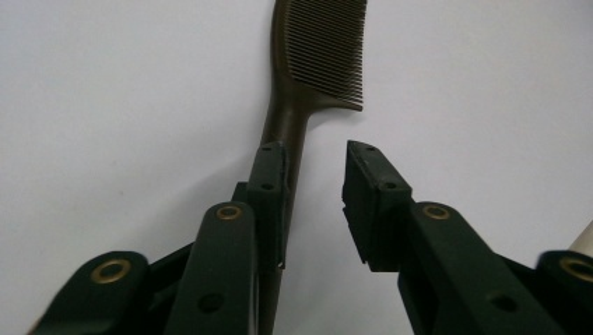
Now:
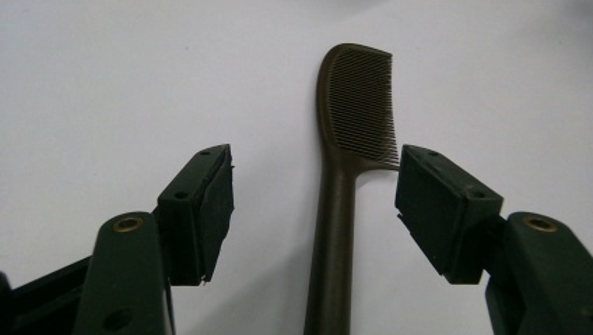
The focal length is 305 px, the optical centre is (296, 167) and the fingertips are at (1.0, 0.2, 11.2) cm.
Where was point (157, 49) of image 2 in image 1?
out of view
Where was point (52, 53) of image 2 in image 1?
out of view
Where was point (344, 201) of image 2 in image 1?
[291, 142]
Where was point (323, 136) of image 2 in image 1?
[275, 64]
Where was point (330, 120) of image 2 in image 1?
[286, 47]
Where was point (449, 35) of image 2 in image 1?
out of view
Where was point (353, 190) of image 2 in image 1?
[303, 130]
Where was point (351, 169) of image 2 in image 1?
[304, 106]
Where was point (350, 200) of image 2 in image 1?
[297, 141]
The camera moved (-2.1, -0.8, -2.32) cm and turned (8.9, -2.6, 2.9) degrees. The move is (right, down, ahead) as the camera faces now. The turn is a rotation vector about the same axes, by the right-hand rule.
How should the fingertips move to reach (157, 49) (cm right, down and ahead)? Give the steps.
Same point in image 1: out of view, so can't triangulate
Depth ≈ 20.6 cm
Right of the camera ≈ -9.5 cm
Down from the camera ≈ -8.1 cm
Offset = (right, down, depth) - fingertips = (-9.5, -8.1, 20.6) - (1.0, 0.2, 11.2) = (-10.5, -8.3, 9.4) cm
If I closed now, would that point be between the fingertips? no
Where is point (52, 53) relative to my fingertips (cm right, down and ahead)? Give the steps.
Same point in image 1: out of view, so can't triangulate
Depth ≈ 19.3 cm
Right of the camera ≈ -15.7 cm
Down from the camera ≈ -7.3 cm
Offset = (right, down, depth) - fingertips = (-15.7, -7.3, 19.3) - (1.0, 0.2, 11.2) = (-16.7, -7.5, 8.1) cm
If I closed now, would that point be between the fingertips? no
